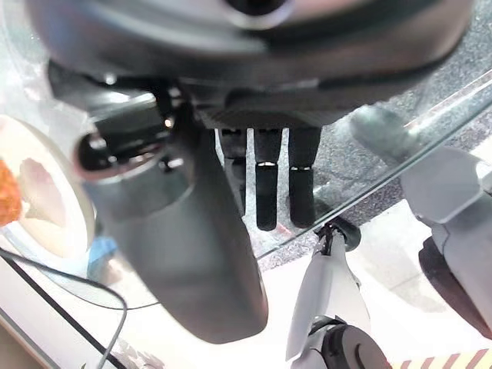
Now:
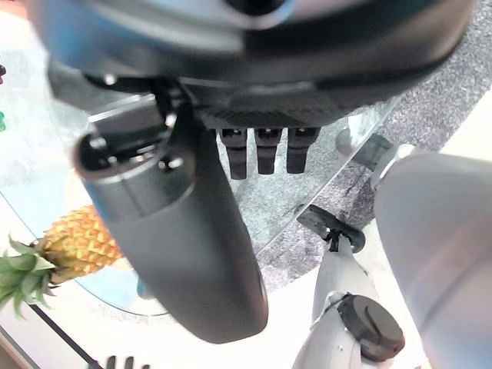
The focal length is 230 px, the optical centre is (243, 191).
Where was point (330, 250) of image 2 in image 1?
[322, 252]
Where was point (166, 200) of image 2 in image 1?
on the gripper
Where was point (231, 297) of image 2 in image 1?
on the gripper
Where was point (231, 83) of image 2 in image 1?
on the gripper
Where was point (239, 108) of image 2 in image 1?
on the gripper
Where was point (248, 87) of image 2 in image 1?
on the gripper
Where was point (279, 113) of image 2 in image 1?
on the gripper
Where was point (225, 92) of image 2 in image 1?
on the gripper
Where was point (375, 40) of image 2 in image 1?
on the gripper
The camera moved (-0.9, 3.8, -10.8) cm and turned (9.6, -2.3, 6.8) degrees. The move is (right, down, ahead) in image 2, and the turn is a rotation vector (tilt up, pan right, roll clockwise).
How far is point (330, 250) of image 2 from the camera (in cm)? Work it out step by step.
In image 1: (322, 252)
Lens distortion: small
Corrected for the turn = (322, 252) rotated by (-9.6, 2.3, -6.8) degrees = (347, 285)
Parallax in y = 285 - 250 = 35 px
Pixels from centre = 285 - 191 = 94 px
Depth = (focal length * move down - pixels from centre * move ahead) / parallax = (230 * 3.8 - 94 * (-10.8)) / 35 = (874 - (-1015.2)) / 35 = 1889.2 / 35 = 54.0 cm
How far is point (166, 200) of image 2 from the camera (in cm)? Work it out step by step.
In image 1: it moves with the camera, so can't triangulate
Depth ≈ 6.0 cm
